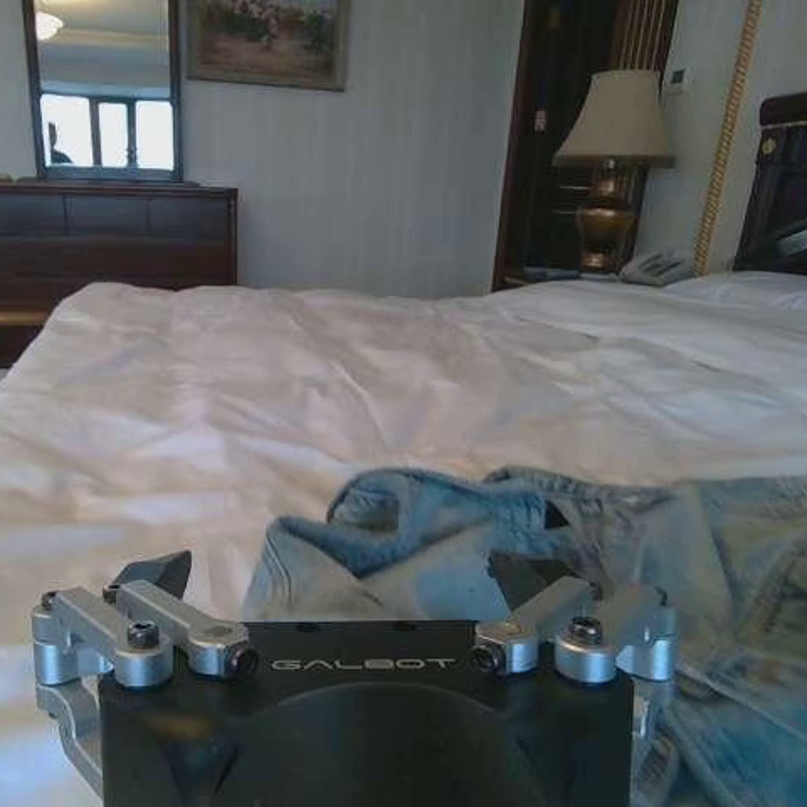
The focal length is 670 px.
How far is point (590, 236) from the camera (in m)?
2.57
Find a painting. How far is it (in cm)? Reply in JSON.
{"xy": [288, 42], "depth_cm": 326.3}
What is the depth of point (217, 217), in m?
3.00
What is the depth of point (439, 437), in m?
0.72
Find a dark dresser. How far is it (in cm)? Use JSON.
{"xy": [47, 239], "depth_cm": 287.7}
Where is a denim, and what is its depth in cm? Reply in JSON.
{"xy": [743, 553], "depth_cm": 44.4}
